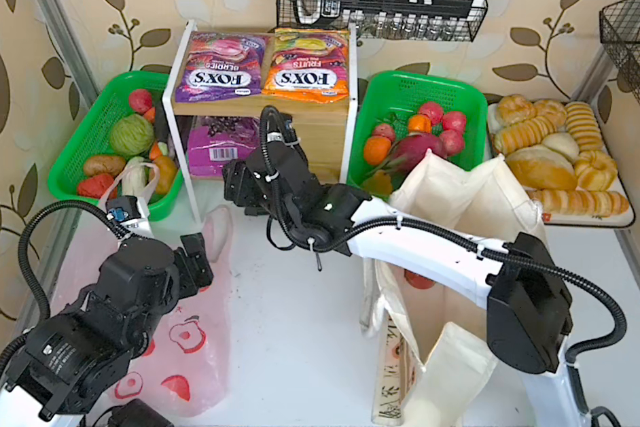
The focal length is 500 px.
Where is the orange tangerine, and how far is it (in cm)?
(378, 147), 107.5 cm
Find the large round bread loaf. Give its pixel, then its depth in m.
(539, 165), 1.044 m
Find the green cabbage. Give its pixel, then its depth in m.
(132, 135), 1.058 m
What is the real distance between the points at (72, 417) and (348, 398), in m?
0.481
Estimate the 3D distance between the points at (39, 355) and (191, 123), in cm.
49.8
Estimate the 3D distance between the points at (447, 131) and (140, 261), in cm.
79.4
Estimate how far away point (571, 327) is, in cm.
55.9
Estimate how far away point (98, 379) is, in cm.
45.4
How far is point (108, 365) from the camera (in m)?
0.462
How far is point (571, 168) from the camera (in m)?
1.059
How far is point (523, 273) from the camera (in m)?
0.548
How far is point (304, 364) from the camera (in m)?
0.845
